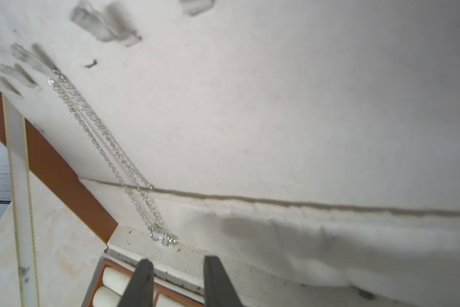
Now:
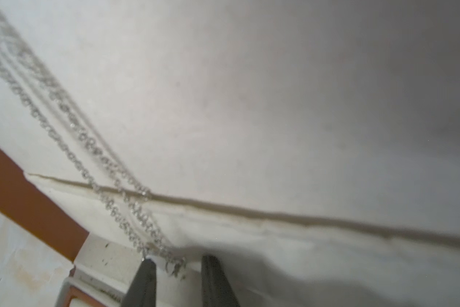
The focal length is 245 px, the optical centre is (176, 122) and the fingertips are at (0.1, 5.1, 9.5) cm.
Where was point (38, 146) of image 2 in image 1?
[91, 158]
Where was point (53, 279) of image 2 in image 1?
[89, 267]
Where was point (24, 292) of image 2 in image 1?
[67, 278]
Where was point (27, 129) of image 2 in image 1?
[86, 149]
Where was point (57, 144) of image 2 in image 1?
[103, 157]
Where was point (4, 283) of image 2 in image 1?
[51, 271]
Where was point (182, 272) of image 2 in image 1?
[178, 246]
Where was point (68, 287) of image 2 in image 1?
[103, 259]
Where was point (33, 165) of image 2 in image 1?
[84, 171]
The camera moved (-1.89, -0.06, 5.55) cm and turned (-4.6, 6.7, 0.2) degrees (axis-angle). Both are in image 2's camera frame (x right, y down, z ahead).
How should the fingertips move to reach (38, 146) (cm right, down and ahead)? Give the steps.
Same point in image 1: (91, 158)
Lens distortion: small
Corrected for the turn = (91, 158) rotated by (4.6, -6.7, -0.2) degrees = (58, 140)
Parallax in x = 58 - 38 = 20 px
Pixels from centre = 58 - 176 = -118 px
Depth = (focal length × move right - pixels from centre × move ahead) / parallax = (245 × (-1.89) - (-118) × 5.55) / 20 = (-463.05 - (-654.9)) / 20 = 191.85 / 20 = 9.6 cm
Right of the camera = (x - centre x) × depth / focal length = (38 - 176) × 9.6 / 245 = -5.4 cm
Down from the camera = (y - centre y) × depth / focal length = (146 - 122) × 9.6 / 245 = 0.9 cm
Offset = (right, down, depth) - fingertips = (-5.4, 0.9, 9.6) - (0.1, 5.1, 9.5) = (-5.5, -4.2, 0.1) cm
Between the fingers? no
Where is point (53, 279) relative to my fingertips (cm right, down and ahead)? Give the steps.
Same point in image 1: (89, 267)
Lens distortion: small
Corrected for the turn = (89, 267) rotated by (4.6, -6.7, -0.2) degrees = (60, 248)
Parallax in y = 248 - 279 = -31 px
Pixels from centre = 248 - 122 = 126 px
Depth = (focal length × move down - pixels from centre × move ahead) / parallax = (245 × (-0.06) - 126 × 5.55) / (-31) = (-14.7 - 699.3) / (-31) = -714 / (-31) = 23.0 cm
Right of the camera ≈ -11.6 cm
Down from the camera ≈ 13.7 cm
Offset = (right, down, depth) - fingertips = (-11.6, 13.7, 23.0) - (0.1, 5.1, 9.5) = (-11.7, 8.6, 13.5) cm
Between the fingers? no
